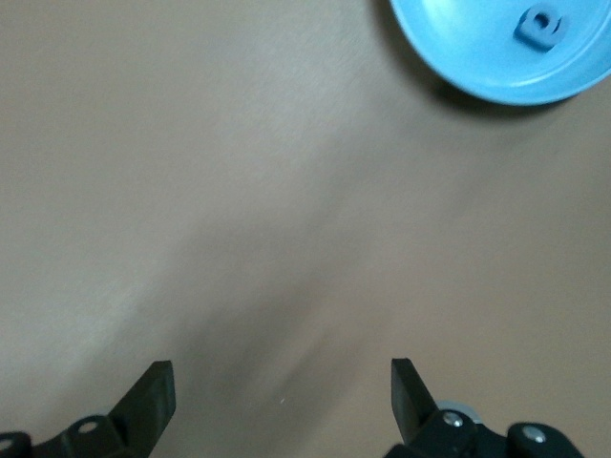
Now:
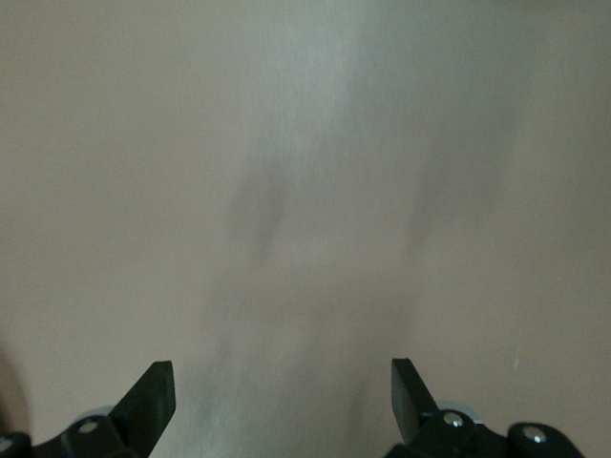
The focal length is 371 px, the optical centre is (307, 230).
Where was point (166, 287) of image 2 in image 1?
[17, 238]
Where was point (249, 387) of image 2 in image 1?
[62, 343]
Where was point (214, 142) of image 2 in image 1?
[102, 132]
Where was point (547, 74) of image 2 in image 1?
[401, 192]
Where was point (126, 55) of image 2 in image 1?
[45, 18]
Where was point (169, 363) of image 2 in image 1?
on the gripper
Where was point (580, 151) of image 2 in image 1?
[400, 262]
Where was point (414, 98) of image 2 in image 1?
[287, 166]
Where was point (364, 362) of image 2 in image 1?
[164, 357]
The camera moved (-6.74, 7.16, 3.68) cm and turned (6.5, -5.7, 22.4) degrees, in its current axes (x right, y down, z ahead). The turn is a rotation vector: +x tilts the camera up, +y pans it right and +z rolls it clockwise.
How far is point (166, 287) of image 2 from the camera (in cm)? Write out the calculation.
In image 1: (17, 238)
Lens distortion: small
Without the rotation = (17, 238) rotated by (-6.5, 5.7, -22.4) degrees = (97, 376)
Parallax in y = 376 - 287 = 89 px
Pixels from centre = 376 - 230 = 146 px
Depth = (focal length * move down - pixels from centre * move ahead) / parallax = (371 * 7.16 - 146 * 3.68) / 89 = (2656.36 - 537.28) / 89 = 2119.08 / 89 = 23.8 cm
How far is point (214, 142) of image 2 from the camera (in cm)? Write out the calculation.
In image 1: (102, 132)
Lens distortion: small
Without the rotation = (102, 132) rotated by (-6.5, 5.7, -22.4) degrees = (137, 251)
Parallax in y = 251 - 142 = 109 px
Pixels from centre = 251 - 230 = 21 px
Depth = (focal length * move down - pixels from centre * move ahead) / parallax = (371 * 7.16 - 21 * 3.68) / 109 = (2656.36 - 77.28) / 109 = 2579.08 / 109 = 23.7 cm
